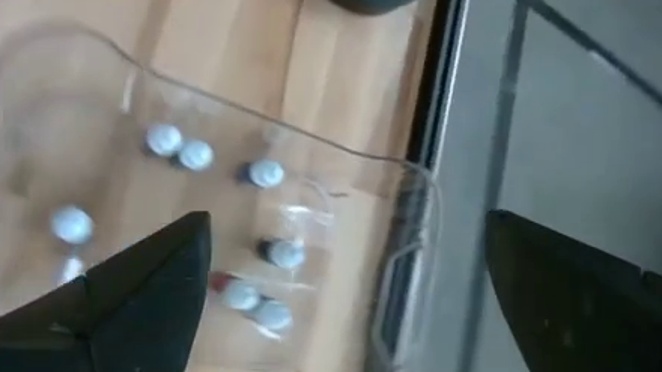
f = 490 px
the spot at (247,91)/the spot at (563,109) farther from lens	the spot at (563,109)
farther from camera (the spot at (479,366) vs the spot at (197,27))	the spot at (479,366)
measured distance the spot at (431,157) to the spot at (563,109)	73 inches
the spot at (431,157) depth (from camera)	17 inches
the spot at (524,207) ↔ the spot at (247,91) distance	69 inches
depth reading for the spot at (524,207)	75 inches
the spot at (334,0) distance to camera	15 inches
